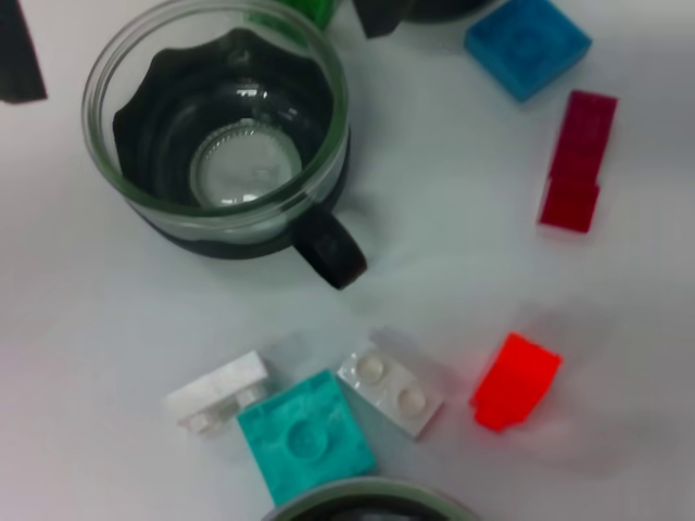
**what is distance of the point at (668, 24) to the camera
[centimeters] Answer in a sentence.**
Along the camera's viewing axis, the point at (668, 24) is 24.8cm out.

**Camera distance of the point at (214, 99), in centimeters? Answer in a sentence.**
The distance between the lens and the point at (214, 99) is 22.6cm.

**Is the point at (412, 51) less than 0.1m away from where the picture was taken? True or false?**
False.

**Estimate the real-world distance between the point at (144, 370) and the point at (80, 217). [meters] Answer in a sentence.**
The distance separating the point at (144, 370) and the point at (80, 217) is roughly 0.061m.

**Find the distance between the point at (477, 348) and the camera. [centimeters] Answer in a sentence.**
The distance from the camera to the point at (477, 348) is 21.4cm.

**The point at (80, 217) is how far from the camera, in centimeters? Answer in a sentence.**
The camera is separated from the point at (80, 217) by 23.2cm.

